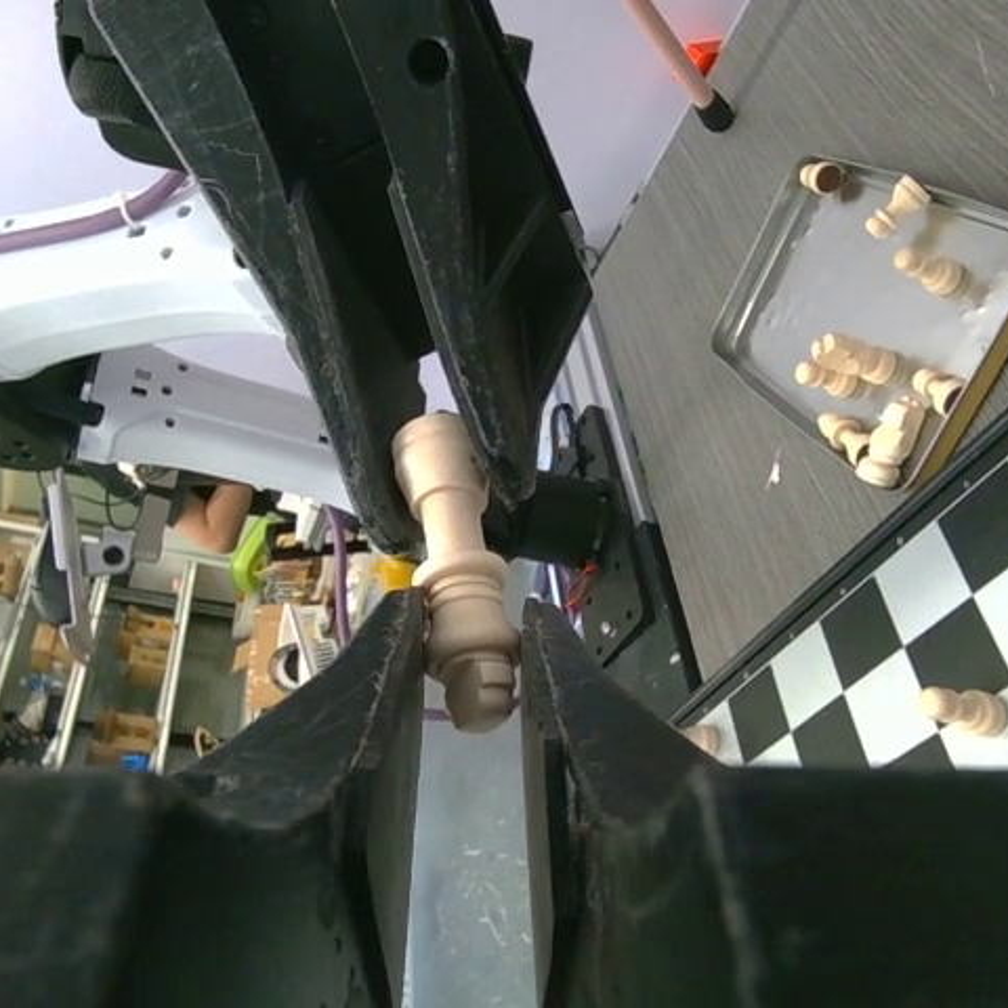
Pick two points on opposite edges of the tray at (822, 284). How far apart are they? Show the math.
Real size: about 12.4 cm
Opposite edges: (804, 432), (941, 191)
Apparent size = sqrt((941 - 804)^2 + (432 - 191)^2) = 277 px
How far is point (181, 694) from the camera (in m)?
4.186
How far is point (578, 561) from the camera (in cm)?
62.0
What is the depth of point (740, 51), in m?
0.606
